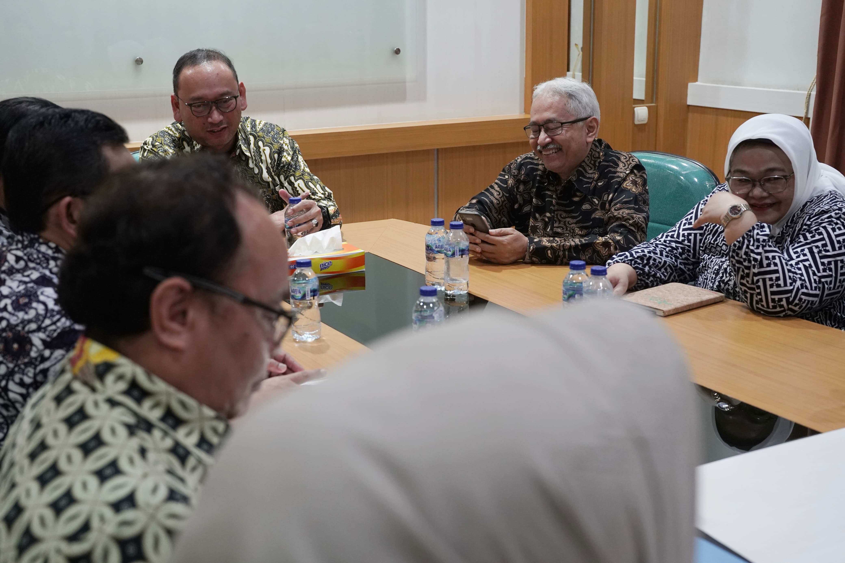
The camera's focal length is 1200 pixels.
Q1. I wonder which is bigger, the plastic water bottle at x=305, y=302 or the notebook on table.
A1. the notebook on table

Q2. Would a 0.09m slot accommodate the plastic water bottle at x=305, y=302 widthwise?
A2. yep

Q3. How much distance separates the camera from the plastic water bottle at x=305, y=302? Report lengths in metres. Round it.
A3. roughly 2.4m

